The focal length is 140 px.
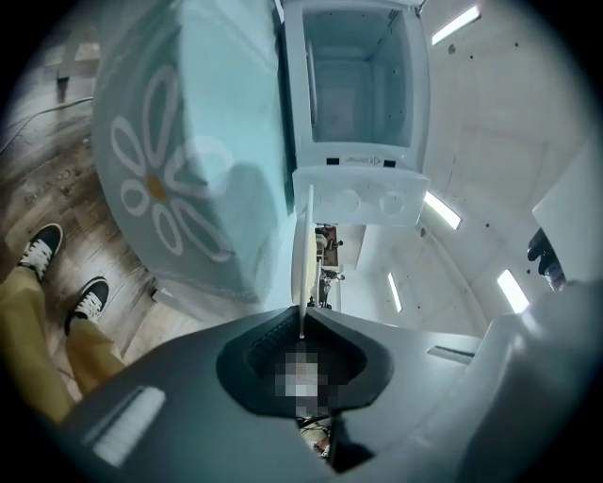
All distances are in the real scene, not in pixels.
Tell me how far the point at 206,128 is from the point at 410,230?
4979mm

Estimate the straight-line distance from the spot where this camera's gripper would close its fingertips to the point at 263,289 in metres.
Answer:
0.084

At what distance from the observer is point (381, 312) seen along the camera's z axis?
4283 millimetres

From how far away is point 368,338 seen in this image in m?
0.058

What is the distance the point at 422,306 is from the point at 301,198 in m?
4.348

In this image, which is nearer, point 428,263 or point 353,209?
point 353,209

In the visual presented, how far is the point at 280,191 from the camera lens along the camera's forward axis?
218 millimetres

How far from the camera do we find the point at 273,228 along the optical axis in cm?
19.9

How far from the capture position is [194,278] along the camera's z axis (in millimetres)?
148

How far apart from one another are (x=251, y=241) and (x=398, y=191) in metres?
0.246

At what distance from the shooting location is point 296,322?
9.9 cm

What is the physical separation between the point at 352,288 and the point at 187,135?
228.32 inches

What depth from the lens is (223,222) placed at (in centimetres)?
9.9

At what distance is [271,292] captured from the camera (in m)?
0.200

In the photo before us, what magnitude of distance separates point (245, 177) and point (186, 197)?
55mm

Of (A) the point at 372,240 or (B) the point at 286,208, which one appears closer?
(B) the point at 286,208

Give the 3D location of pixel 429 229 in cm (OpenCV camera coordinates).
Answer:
(320.8, -21.9, 288.8)

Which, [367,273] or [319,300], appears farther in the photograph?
[367,273]

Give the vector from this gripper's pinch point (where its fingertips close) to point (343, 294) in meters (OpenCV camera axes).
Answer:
(1.535, 2.073, 4.906)

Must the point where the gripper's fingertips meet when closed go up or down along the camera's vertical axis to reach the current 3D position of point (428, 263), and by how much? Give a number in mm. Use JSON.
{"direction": "down", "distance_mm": 581}

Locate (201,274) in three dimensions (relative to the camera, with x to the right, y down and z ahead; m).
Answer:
(-0.113, 0.040, 0.137)

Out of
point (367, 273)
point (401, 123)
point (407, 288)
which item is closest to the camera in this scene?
point (401, 123)

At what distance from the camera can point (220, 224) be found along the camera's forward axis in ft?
0.322

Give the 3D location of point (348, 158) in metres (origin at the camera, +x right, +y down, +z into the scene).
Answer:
(0.080, -0.141, 0.223)

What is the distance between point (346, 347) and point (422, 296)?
172.38 inches

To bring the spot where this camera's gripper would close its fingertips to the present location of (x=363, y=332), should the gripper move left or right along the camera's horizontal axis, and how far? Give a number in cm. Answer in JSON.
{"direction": "right", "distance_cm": 2.4}

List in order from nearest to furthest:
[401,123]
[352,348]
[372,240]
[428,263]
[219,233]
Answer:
[352,348], [219,233], [401,123], [428,263], [372,240]
